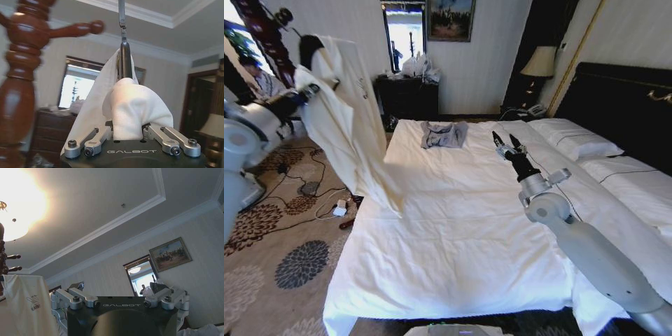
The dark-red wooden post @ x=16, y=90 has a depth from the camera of 0.35 metres.
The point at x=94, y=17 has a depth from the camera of 2.87 metres.
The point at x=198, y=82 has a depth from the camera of 3.68 metres.
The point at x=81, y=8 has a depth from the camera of 2.66 metres.
